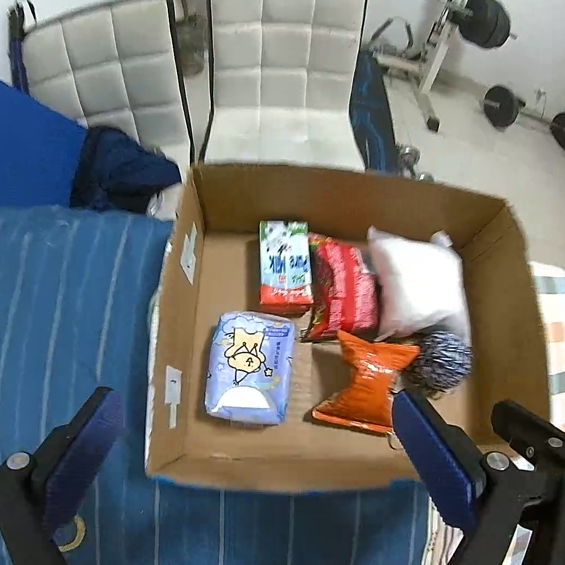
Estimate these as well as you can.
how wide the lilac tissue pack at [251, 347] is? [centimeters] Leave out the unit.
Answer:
6.8
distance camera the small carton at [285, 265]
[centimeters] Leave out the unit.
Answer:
30.5
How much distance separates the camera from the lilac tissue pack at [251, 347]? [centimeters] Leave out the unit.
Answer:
28.2
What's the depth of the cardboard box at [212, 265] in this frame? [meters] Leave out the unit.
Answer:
0.339
